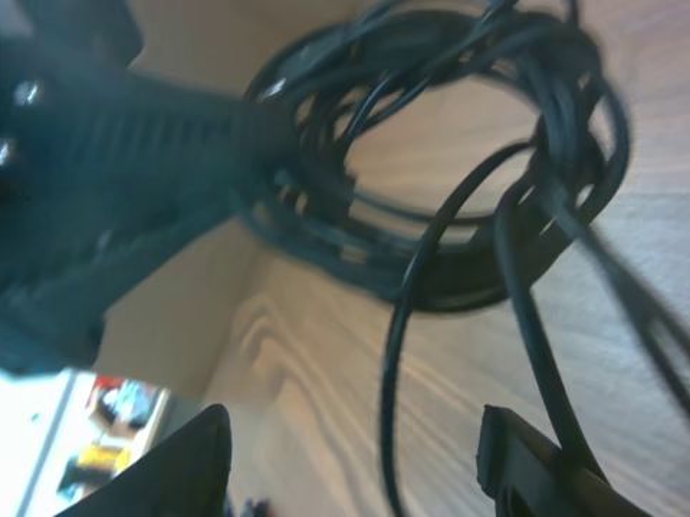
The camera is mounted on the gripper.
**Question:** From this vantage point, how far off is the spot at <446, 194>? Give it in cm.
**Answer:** 38.1 cm.

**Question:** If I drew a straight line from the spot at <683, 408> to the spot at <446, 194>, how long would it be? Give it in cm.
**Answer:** 23.5 cm.

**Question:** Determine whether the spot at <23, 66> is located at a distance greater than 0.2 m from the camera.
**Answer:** No.

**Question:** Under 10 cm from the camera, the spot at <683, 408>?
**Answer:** No.

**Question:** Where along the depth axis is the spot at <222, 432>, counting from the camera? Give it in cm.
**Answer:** 8.9 cm.

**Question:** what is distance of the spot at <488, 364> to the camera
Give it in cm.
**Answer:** 28.1 cm.

